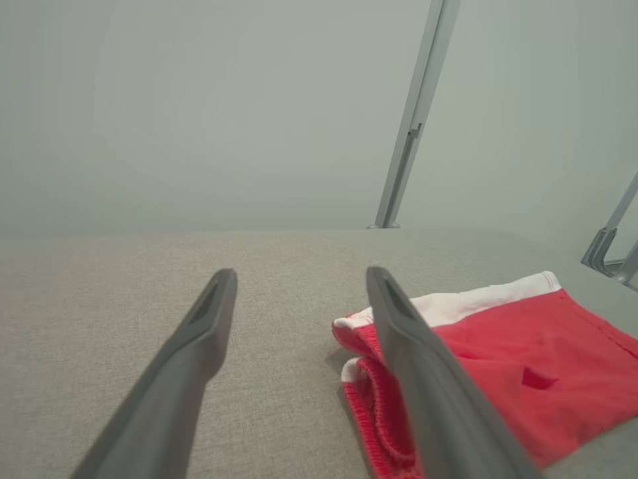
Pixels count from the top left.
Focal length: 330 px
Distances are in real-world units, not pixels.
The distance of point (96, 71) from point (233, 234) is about 38.6 cm.
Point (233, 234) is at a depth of 44.0 cm.
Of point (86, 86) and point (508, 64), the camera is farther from point (508, 64).
